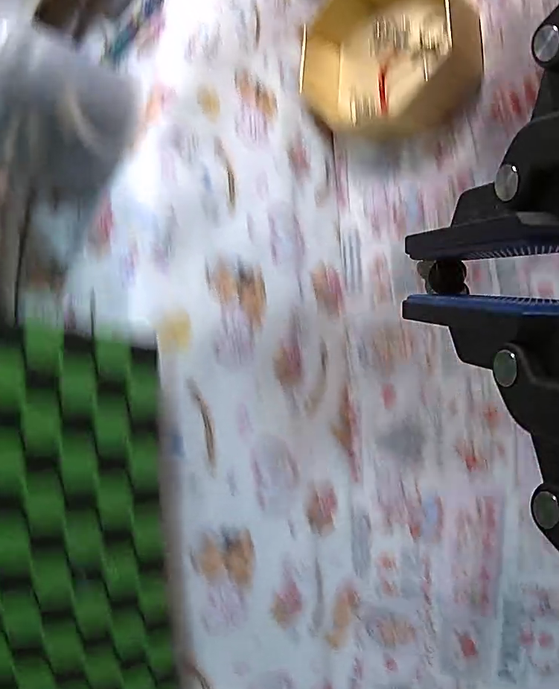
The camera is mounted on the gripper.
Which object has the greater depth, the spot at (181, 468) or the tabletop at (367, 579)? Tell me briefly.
The tabletop at (367, 579) is further away.
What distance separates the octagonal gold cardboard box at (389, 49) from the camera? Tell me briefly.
It's roughly 261 millimetres from the lens.
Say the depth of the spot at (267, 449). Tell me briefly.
Its depth is about 229 millimetres.
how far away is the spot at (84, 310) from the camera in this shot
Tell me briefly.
The depth is 224 millimetres.
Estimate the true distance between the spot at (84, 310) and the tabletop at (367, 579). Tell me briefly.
Roughly 221 millimetres in a straight line.
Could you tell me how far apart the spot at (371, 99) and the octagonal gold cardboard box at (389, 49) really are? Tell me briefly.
I get 40 millimetres.
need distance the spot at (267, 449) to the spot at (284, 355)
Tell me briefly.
They're about 51 millimetres apart.
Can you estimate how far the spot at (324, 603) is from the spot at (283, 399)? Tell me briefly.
The distance is about 126 millimetres.
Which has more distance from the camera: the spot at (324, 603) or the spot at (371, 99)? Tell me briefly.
the spot at (371, 99)
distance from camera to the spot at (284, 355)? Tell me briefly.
Roughly 246 millimetres.
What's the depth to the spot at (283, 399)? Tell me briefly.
About 242 millimetres.
